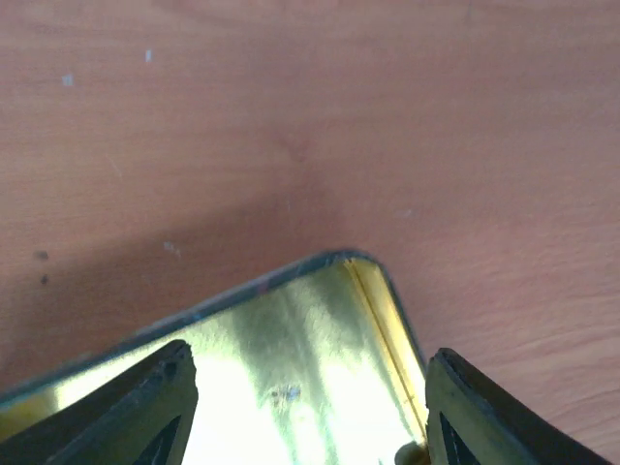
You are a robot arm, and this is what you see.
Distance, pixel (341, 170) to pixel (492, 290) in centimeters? about 9.0 cm
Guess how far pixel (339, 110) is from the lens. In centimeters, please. about 17.2 cm
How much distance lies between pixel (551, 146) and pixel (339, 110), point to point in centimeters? about 10.6 cm
